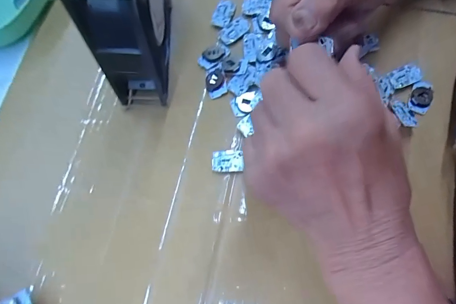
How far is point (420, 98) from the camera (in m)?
0.253
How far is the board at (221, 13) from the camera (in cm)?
28.1
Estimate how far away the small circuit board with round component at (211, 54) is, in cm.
27.2
